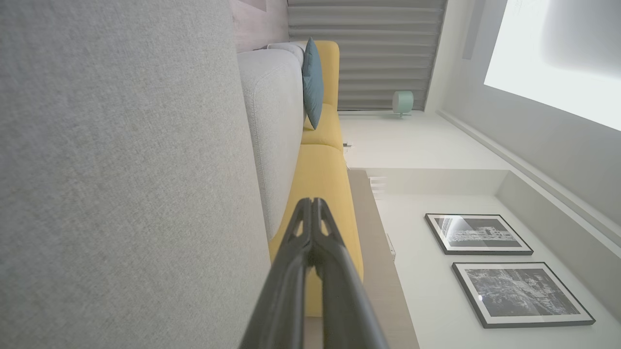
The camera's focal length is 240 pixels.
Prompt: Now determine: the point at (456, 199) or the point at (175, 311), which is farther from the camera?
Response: The point at (456, 199).

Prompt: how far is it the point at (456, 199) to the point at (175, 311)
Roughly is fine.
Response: About 2430 millimeters.

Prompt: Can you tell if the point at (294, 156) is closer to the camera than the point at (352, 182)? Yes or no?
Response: Yes.

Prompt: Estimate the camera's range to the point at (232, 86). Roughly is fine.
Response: About 337 millimeters.

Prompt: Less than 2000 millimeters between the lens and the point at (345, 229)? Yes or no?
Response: Yes.

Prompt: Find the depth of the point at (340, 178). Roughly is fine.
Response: About 1375 millimeters.

